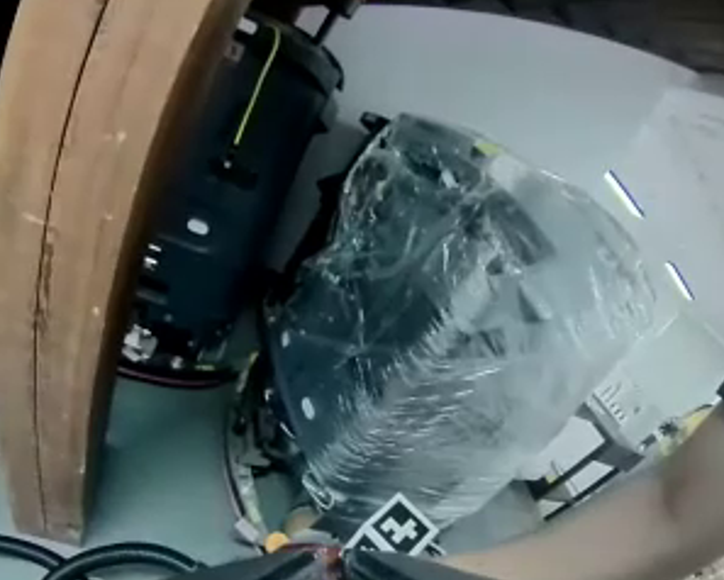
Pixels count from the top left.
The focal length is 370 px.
Question: Tell me the distance from the viewpoint to the spot at pixel x=71, y=415. (Unit: centimetres) Tell me briefly.
Answer: About 38.3 cm.

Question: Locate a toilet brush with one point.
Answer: I can't find the toilet brush in this picture.

